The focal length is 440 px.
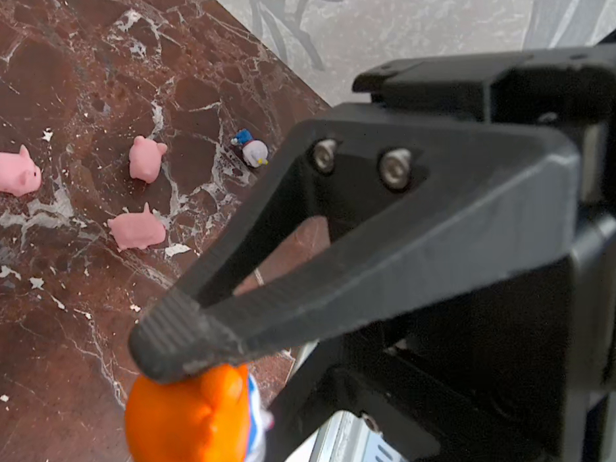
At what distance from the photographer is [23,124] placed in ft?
1.180

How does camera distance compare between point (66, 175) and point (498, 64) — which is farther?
point (66, 175)

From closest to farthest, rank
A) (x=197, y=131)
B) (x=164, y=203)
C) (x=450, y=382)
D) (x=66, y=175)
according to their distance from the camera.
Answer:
1. (x=450, y=382)
2. (x=66, y=175)
3. (x=164, y=203)
4. (x=197, y=131)

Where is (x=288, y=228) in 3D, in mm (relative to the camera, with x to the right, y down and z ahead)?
(-6, -1, 114)

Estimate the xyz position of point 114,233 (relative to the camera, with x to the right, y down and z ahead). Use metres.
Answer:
(-0.170, 0.002, 0.361)

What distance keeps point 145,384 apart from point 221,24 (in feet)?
2.154

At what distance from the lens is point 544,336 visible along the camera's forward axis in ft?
0.348

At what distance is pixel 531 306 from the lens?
10.6 centimetres

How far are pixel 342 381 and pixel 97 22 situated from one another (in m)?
0.512

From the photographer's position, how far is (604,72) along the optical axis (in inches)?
3.70

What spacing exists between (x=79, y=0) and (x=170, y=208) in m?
0.281

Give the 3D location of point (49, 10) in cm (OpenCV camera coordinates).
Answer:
(-29.0, -23.5, 44.7)

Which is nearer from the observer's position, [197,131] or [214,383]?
[214,383]

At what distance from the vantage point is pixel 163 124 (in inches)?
18.72

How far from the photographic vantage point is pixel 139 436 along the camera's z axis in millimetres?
79

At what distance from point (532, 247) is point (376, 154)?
3.2 cm

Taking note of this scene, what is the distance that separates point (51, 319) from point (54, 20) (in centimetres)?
33.2

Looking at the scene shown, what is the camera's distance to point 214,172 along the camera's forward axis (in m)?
0.491

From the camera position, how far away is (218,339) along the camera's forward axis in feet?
0.247

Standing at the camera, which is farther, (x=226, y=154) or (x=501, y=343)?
(x=226, y=154)

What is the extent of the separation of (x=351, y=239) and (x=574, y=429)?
0.071 m

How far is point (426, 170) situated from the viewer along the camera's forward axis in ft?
0.301

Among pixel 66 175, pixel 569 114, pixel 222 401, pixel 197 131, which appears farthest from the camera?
pixel 197 131
